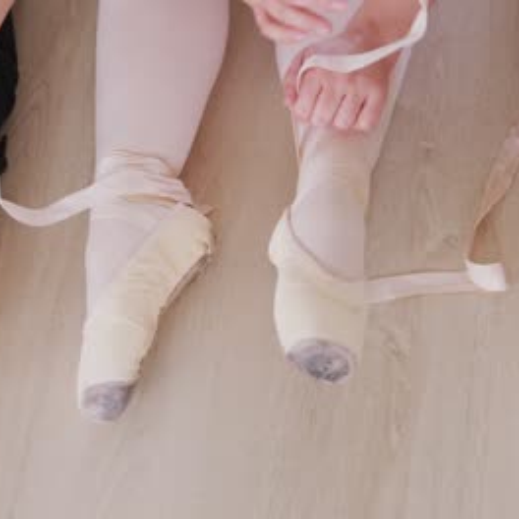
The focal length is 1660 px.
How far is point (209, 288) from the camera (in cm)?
141.5
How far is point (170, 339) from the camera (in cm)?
139.1
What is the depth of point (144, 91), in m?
1.43
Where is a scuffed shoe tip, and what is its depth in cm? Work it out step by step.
Location: (323, 360)
Opposite edges: (289, 352), (350, 368)
Span in pixels = sqrt((350 - 289)^2 + (368 - 352)^2) = 63 px
Physical span ≈ 5.0 cm
Depth = focal length * physical span / span in pixels = 1660 * 5.0 / 63 = 131.7 cm
